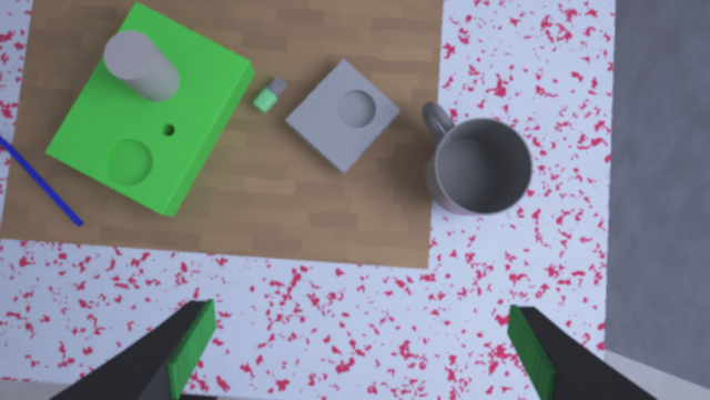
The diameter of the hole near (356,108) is 1.3 inches.
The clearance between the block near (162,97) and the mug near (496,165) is 6.0 inches.
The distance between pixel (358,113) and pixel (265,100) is 3.3 inches.
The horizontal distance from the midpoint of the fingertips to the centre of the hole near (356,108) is 5.4 inches.
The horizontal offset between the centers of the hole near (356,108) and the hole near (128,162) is 7.7 inches.
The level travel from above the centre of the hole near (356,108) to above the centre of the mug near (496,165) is 4.5 inches.
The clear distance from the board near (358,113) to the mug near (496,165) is 0.7 inches.
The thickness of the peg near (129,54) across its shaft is 1.4 inches.
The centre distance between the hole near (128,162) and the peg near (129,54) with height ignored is 2.9 inches.
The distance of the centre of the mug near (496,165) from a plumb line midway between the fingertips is 5.3 inches.
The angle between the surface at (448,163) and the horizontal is 0 degrees.
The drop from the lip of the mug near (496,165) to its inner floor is 2.2 inches.
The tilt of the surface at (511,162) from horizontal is 86 degrees.
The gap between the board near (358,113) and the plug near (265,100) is 0.8 inches.
